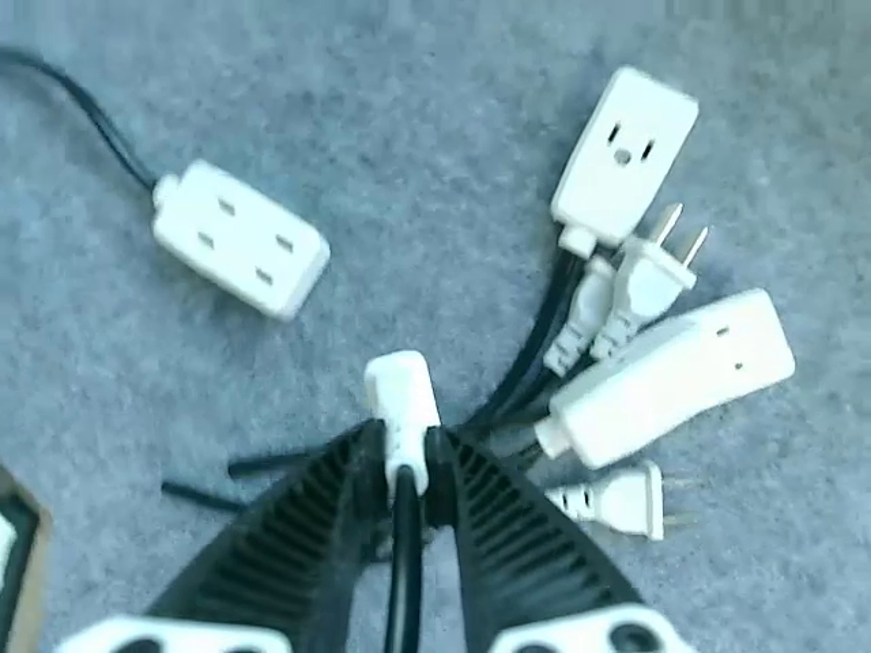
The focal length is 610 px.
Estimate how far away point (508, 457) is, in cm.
20.4
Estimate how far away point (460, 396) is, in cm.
20.7
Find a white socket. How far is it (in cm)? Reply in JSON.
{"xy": [238, 238], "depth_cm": 18.9}
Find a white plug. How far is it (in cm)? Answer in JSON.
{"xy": [400, 400], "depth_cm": 13.5}
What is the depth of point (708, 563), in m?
0.207
